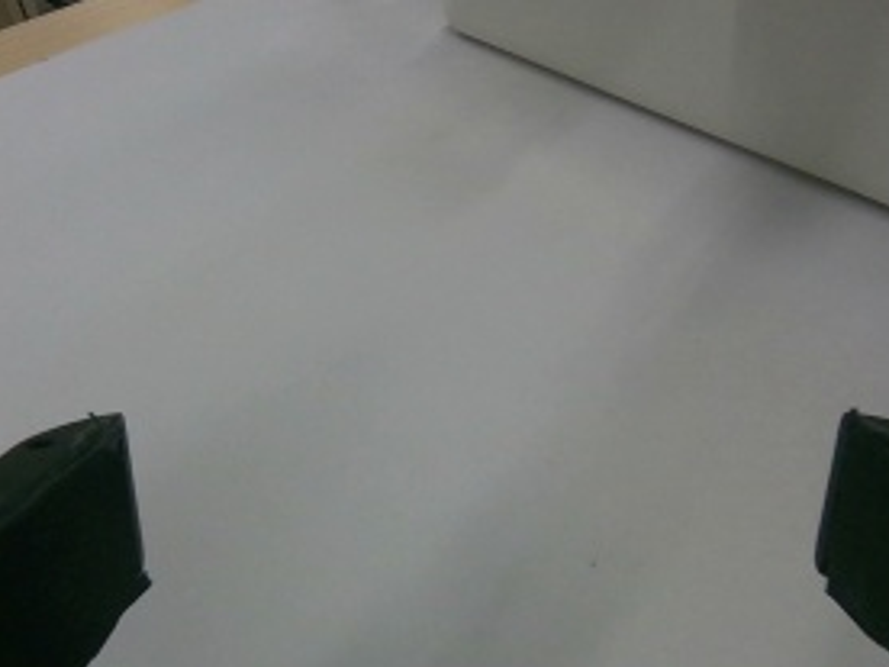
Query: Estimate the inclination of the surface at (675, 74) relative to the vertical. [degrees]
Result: approximately 5 degrees
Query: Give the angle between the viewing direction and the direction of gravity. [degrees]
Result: approximately 43 degrees
